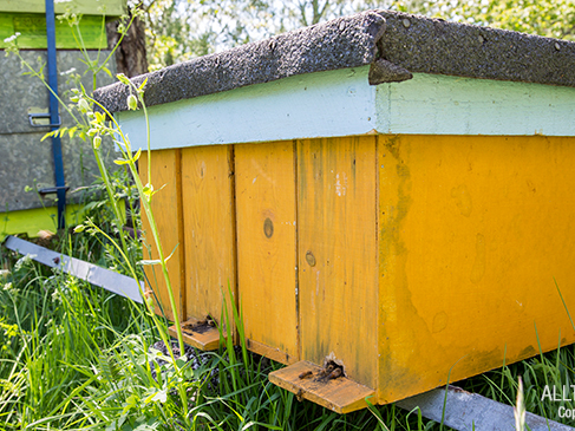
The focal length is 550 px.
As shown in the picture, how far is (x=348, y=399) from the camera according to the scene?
108 cm

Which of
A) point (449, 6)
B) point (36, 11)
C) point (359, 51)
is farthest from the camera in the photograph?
point (449, 6)

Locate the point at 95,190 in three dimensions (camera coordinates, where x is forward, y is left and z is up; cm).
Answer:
(325, 113, 15)

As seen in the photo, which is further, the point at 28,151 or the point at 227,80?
the point at 28,151

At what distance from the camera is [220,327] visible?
4.84 ft

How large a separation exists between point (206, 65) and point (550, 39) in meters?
0.78

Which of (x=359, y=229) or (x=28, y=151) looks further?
(x=28, y=151)

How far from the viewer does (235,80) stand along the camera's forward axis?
128 cm

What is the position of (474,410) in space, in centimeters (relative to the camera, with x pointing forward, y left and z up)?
(114, -39, -40)

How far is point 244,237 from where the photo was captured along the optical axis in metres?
1.45

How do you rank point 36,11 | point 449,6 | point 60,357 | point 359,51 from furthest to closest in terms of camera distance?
point 449,6, point 36,11, point 60,357, point 359,51

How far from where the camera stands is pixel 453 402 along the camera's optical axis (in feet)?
3.86

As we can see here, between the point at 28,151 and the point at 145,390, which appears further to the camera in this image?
the point at 28,151

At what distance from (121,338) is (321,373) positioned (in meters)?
0.80

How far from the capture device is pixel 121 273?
234 centimetres

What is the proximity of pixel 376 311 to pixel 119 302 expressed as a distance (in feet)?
5.21

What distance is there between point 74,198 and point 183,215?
1.93 metres

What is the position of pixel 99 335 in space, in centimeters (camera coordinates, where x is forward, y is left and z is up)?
(206, 70, -45)

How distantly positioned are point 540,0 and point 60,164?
25.1 ft

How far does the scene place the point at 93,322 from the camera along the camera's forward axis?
6.99 feet

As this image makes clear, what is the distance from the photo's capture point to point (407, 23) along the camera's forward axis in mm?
970

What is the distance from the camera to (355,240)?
1124 millimetres

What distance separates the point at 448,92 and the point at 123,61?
3428mm
